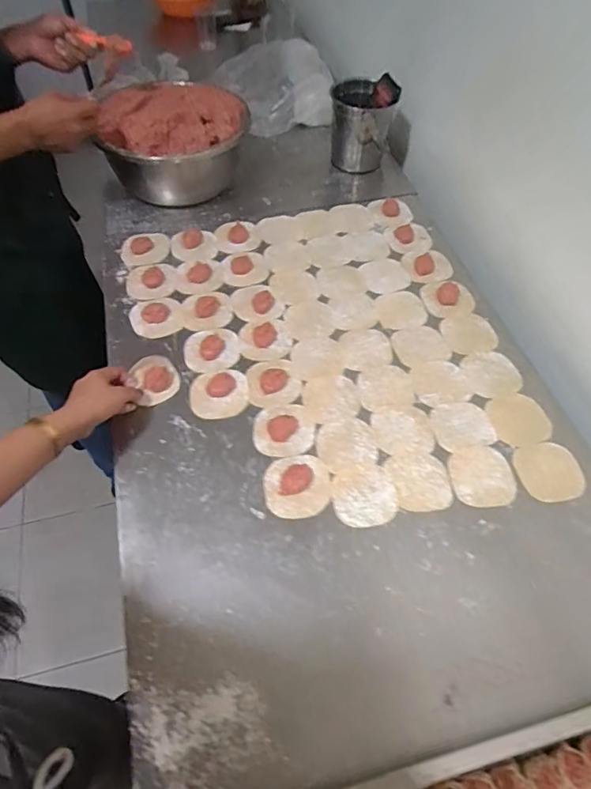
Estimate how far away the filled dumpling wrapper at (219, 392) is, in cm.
68.8
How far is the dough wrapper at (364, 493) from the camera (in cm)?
60.4
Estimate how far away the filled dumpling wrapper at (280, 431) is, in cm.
65.7
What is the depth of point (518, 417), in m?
0.670
